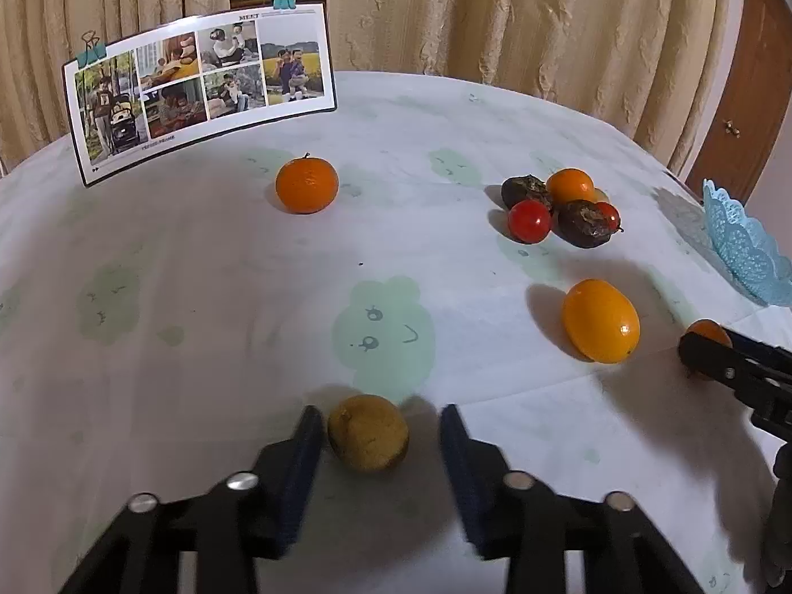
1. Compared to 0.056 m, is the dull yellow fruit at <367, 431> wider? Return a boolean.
false
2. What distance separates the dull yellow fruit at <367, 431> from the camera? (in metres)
That's 0.106 m.
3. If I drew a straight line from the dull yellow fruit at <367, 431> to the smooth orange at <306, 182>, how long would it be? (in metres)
Estimated: 0.149 m.
